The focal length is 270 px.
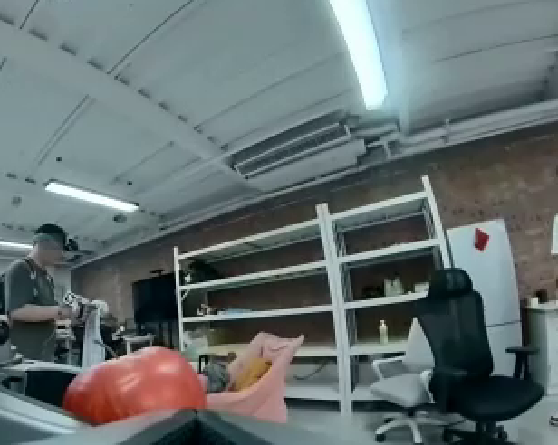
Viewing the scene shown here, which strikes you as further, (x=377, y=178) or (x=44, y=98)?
(x=377, y=178)

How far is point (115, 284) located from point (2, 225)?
2.16 metres

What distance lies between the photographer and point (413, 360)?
178.5 centimetres

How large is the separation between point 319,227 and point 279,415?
157.4 cm

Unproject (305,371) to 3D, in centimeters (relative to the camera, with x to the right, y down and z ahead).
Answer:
(33.0, 150.2, 260.5)

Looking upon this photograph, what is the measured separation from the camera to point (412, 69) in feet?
6.97

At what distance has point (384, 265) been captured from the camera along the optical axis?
265.2cm

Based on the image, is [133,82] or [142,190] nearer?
[133,82]

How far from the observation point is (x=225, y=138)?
8.451ft

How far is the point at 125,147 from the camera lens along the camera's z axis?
2.26 m

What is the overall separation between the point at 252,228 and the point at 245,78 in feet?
5.79

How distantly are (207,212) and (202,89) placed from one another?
6.199 ft

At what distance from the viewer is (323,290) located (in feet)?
9.12

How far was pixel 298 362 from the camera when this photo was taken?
2658mm

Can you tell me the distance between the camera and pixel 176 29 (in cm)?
143.5

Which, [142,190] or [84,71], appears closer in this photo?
[84,71]

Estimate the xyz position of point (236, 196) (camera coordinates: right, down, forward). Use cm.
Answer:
(-53.0, -34.2, 350.6)

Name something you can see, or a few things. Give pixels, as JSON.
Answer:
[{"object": "apple", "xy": [131, 388]}]
